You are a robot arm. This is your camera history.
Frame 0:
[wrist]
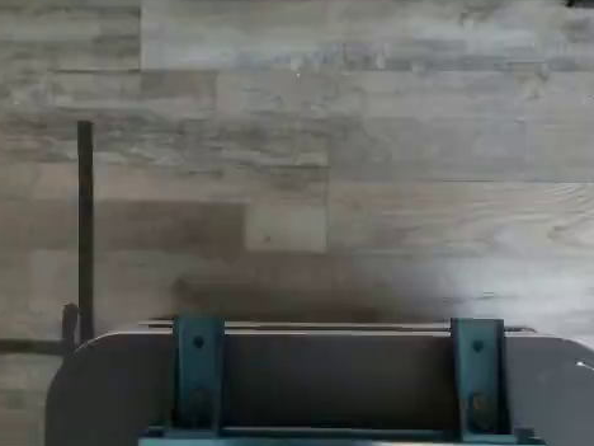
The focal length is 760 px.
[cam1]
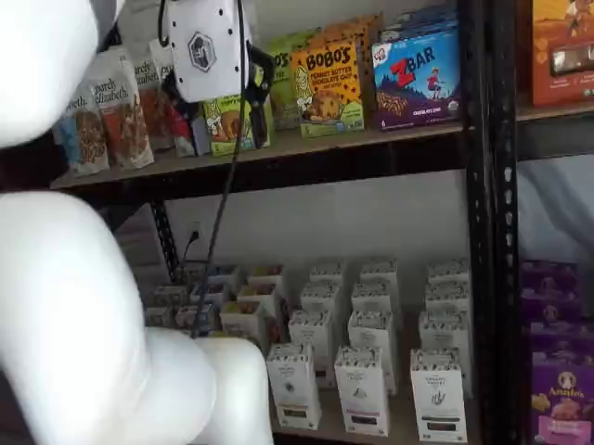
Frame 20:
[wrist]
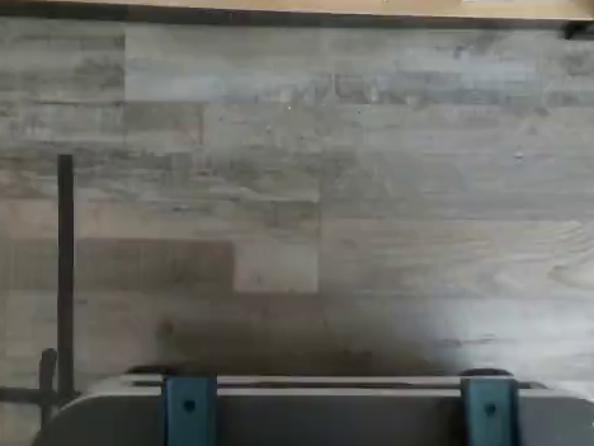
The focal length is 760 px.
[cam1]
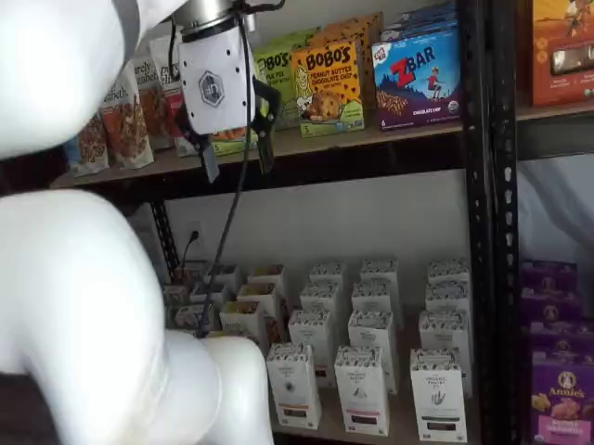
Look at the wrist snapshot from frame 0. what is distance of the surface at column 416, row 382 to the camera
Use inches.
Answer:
26.1 inches.
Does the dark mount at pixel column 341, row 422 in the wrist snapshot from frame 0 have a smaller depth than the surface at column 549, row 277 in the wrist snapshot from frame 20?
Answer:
Yes.
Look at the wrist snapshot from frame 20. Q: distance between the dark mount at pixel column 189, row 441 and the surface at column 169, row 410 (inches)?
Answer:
1.1 inches.
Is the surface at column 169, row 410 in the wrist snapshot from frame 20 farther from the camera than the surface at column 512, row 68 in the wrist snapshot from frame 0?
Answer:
No.
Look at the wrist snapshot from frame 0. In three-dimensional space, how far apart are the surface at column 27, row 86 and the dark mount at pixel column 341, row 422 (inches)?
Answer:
24.3 inches.
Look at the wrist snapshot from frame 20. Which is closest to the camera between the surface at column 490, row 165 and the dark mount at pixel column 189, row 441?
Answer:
The dark mount at pixel column 189, row 441.
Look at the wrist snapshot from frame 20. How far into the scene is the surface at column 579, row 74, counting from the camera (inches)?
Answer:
38.0 inches.
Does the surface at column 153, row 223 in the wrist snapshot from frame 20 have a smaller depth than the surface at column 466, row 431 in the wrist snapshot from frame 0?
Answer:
No.
